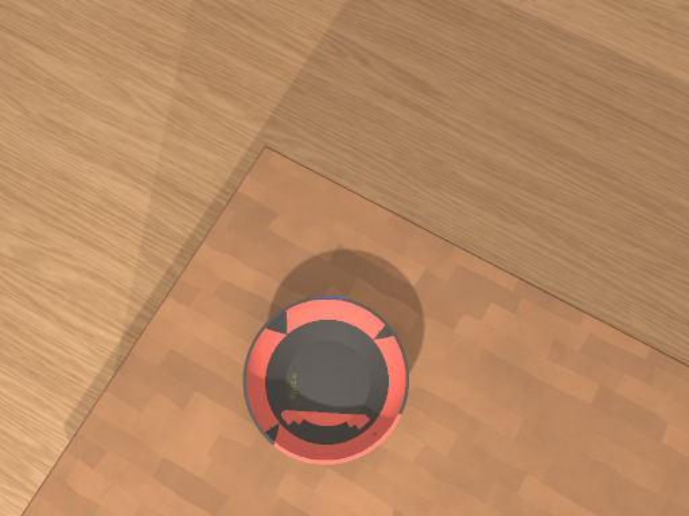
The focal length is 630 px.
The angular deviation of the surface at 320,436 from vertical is 38 degrees.
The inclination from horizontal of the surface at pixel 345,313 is 63 degrees.
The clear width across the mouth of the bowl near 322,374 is 4.0 inches.
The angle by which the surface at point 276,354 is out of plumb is 36 degrees.
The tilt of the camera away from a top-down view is 17 degrees.
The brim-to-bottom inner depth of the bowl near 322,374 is 1.5 inches.
